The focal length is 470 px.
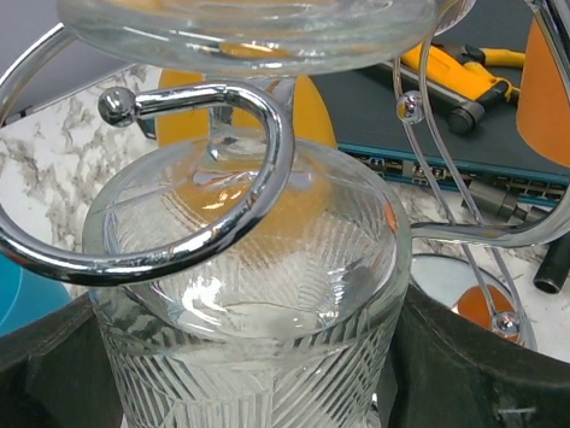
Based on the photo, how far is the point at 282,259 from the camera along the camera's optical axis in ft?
0.266

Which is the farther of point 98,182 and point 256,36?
point 98,182

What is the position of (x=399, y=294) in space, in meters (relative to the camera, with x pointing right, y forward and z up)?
(0.022, 0.091, -0.016)

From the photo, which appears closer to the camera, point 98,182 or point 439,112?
point 439,112

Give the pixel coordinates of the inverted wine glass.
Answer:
(251,310)

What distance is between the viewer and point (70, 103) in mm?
609

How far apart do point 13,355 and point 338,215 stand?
0.063 metres

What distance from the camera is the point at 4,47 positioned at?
590 mm

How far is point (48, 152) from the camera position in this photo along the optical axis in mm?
566

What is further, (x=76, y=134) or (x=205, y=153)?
(x=76, y=134)

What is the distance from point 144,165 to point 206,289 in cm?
3.5

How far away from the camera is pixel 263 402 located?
0.086 meters

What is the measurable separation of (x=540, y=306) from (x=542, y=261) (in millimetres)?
36

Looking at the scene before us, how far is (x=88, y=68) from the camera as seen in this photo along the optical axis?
0.650 meters

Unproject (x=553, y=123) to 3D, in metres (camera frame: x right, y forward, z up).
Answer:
(0.128, 0.224, 0.043)

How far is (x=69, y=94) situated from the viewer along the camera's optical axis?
633mm

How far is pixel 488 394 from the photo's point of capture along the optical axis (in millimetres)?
67

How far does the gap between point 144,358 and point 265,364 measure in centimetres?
2.2
